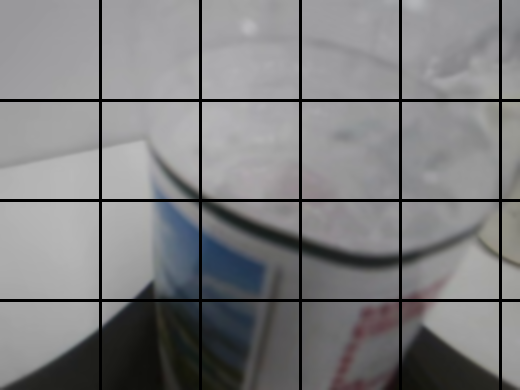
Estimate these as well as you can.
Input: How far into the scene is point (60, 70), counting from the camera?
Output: I'd estimate 11.4 inches.
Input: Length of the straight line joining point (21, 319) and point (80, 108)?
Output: About 6.8 inches apart.
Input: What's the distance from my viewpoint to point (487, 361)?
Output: Somewhere near 7.4 inches.
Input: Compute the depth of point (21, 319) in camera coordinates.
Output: I'd estimate 7.6 inches.
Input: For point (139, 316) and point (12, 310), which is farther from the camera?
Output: The farther one is point (12, 310).
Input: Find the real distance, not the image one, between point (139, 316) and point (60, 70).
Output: They're about 10.2 inches apart.
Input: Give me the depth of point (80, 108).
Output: The camera is 12.3 inches from point (80, 108).
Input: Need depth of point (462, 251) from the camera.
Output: Its depth is about 9.9 inches.
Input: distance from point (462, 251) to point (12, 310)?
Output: My estimate is 10.0 inches.
